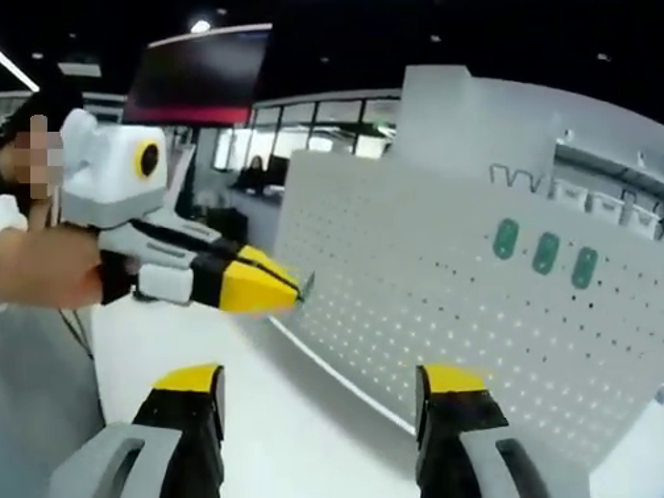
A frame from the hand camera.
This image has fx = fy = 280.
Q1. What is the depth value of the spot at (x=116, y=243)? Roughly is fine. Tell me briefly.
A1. Roughly 13 centimeters from the viewpoint.

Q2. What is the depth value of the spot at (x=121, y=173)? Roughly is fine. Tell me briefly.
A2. Roughly 13 centimeters from the viewpoint.

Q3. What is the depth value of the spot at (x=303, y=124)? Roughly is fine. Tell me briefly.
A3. Roughly 456 centimeters from the viewpoint.

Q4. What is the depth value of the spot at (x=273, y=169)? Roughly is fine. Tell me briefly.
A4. Roughly 284 centimeters from the viewpoint.

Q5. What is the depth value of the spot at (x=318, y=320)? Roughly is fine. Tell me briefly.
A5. Roughly 50 centimeters from the viewpoint.

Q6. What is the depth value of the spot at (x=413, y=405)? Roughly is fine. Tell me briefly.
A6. Roughly 36 centimeters from the viewpoint.

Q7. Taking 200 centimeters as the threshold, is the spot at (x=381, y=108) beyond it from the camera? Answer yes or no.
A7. Yes.

